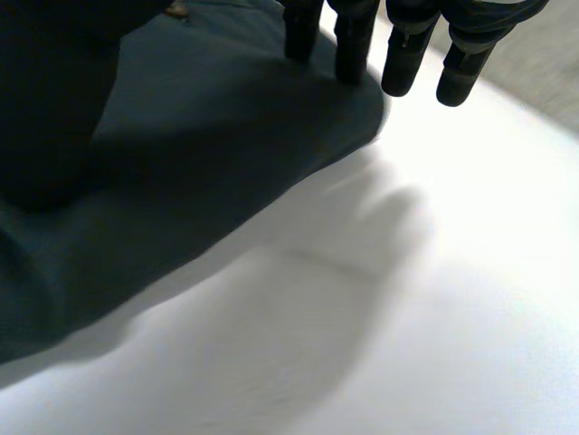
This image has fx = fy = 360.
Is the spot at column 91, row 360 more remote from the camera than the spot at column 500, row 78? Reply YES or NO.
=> NO
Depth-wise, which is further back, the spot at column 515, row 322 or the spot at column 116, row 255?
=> the spot at column 515, row 322
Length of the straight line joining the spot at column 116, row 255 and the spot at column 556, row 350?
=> 18.8 cm
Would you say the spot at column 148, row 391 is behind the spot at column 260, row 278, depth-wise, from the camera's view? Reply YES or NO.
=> NO
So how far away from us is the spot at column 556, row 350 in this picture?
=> 15.9 cm
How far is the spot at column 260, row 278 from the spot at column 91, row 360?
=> 6.0 cm
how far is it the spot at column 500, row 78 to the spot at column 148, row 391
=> 60.1 cm
